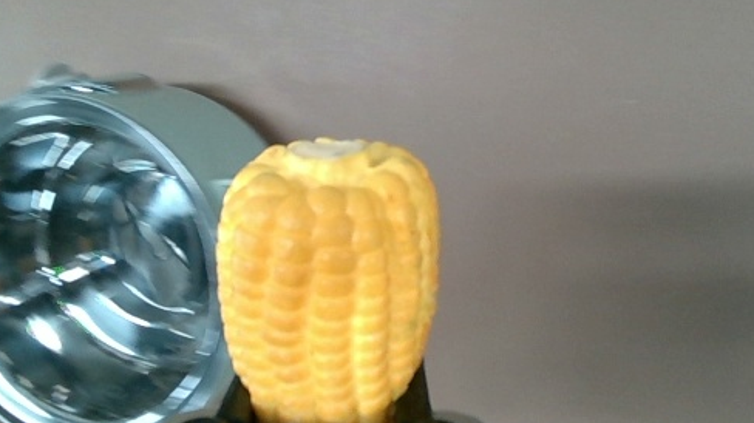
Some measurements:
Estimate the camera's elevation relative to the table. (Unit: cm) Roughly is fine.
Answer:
The camera is at 44 centimetres.
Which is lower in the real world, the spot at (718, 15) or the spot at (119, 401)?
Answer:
It's the spot at (718, 15).
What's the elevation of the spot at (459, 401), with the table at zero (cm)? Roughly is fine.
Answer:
It's 0 centimetres up.
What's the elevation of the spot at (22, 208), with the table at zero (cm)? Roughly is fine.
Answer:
Its height is 10 centimetres.
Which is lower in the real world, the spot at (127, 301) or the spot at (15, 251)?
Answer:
It's the spot at (127, 301).
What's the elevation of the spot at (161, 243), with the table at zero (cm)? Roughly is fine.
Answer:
Its height is 5 centimetres.
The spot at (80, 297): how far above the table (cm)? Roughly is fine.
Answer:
It's 7 centimetres up.
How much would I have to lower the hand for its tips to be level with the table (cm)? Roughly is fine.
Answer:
The tips are 29 centimetres up.
